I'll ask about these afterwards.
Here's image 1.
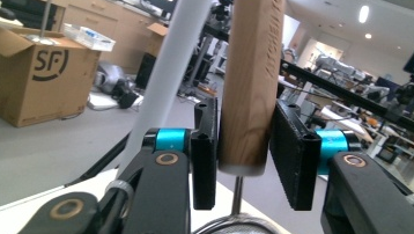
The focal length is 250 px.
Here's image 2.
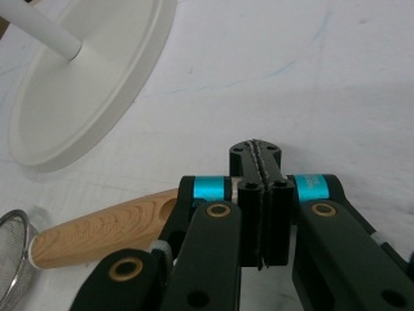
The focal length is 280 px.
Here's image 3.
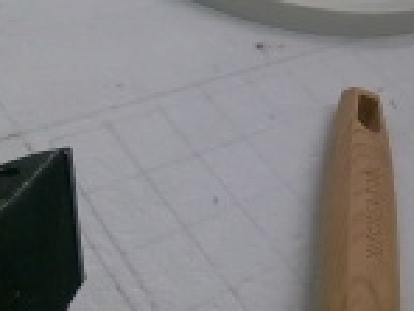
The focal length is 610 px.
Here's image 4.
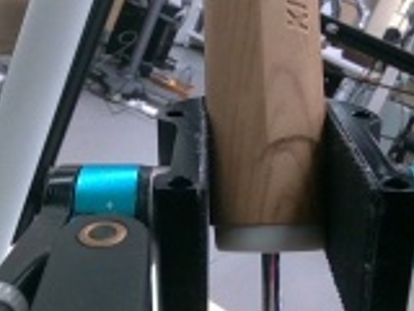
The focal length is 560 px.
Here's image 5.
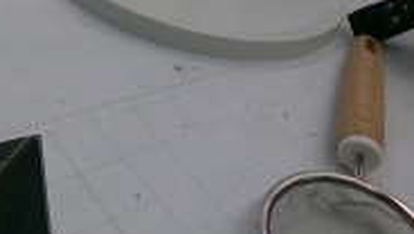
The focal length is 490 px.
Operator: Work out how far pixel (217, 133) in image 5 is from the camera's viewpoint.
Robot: 0.22 m
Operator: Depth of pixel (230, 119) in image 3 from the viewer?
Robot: 0.22 m
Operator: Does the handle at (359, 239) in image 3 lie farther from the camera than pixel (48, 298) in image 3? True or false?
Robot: True
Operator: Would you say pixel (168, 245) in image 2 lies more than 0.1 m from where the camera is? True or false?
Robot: False
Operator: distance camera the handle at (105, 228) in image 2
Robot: 0.12 m
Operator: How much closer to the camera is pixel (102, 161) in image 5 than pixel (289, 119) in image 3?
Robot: 0.03 m
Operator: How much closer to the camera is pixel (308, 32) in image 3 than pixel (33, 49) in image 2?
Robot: 0.11 m
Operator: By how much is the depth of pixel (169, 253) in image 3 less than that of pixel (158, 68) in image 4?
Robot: 4.02 m
